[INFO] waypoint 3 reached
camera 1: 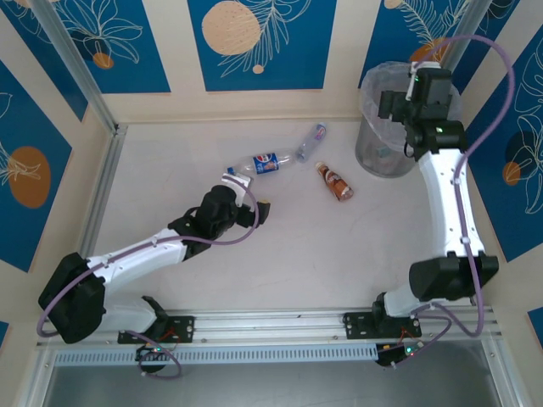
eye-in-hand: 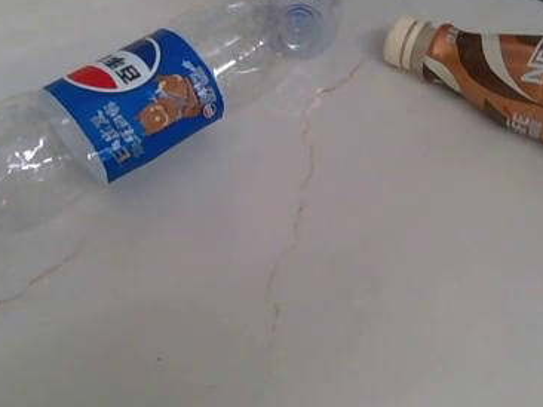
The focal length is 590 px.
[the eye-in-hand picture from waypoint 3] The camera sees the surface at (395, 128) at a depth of 365mm.
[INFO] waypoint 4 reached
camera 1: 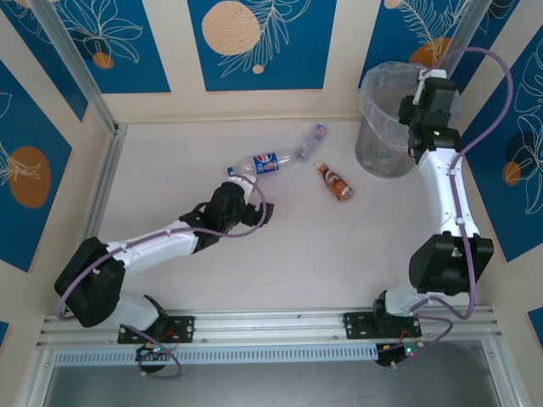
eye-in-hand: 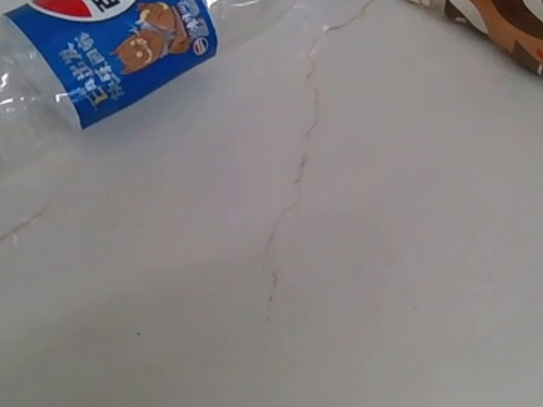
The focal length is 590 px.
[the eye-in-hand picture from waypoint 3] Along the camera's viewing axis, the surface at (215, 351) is 272mm out.
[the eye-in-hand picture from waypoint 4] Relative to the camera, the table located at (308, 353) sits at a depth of 236mm.
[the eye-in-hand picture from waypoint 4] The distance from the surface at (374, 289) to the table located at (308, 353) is 41mm.
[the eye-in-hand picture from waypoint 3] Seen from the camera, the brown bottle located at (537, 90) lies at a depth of 330mm.
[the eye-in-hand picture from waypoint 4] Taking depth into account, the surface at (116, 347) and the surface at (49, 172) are 91mm apart.
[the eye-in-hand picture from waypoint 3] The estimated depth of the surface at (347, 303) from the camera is 291mm.
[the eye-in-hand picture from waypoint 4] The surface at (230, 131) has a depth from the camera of 291mm.
